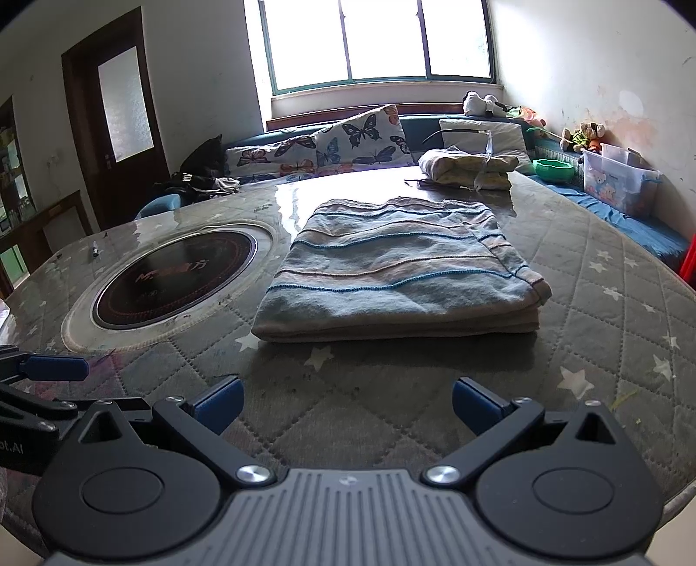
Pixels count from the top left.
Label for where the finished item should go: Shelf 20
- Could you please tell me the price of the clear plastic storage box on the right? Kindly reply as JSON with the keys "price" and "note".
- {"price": null, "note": "The price can't be told from the photo."}
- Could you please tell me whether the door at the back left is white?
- No, it's dark brown.
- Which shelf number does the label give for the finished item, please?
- Shelf 20
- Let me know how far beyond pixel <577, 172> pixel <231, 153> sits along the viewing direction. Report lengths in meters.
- Roughly 0.4 metres
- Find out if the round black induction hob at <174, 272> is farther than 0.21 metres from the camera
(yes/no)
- Yes
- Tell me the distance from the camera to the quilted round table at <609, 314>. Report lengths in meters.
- Roughly 0.2 metres
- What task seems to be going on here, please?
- Folding cloth on a table
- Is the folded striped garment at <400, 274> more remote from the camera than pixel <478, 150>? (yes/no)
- No
